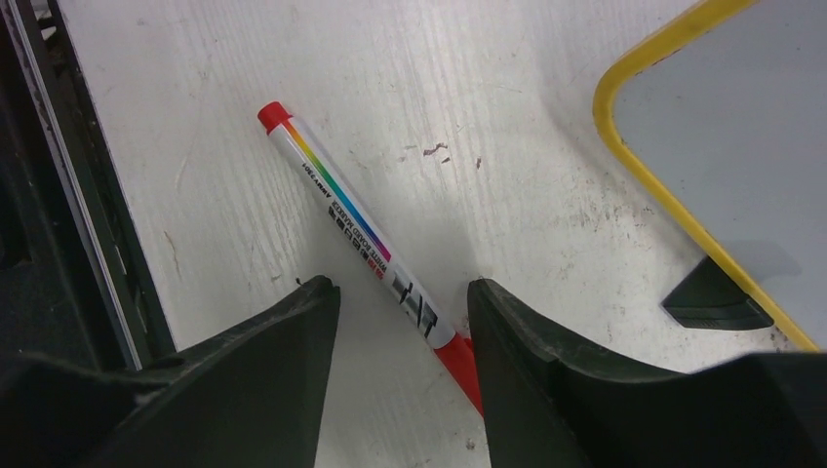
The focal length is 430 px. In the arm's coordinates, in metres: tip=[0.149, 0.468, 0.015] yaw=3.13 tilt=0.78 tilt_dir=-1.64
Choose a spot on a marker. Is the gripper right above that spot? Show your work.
Marker: pixel (360, 234)
Spot straight below the gripper: (401, 283)
Offset right in the image ~ -0.014 m
Offset up in the image ~ 0.018 m
Image right, in the arm's axes = (cos(yaw), sin(yaw)) = (cos(3.13), sin(3.13)) = (-1.000, 0.012)
Image up, in the arm's axes = (-sin(yaw), cos(yaw)) = (-0.012, -1.000)
Move = offset right * image right + offset up * image up = -0.014 * (-1.000, 0.012) + 0.018 * (-0.012, -1.000) = (0.014, -0.018) m
New position = tip + move = (0.149, 0.468) + (0.014, -0.018) = (0.163, 0.450) m
Length of the move = sqrt(0.014**2 + (-0.018)**2) = 0.023 m
Lined up (within 0.02 m)? 0.023 >= 0.02, so no
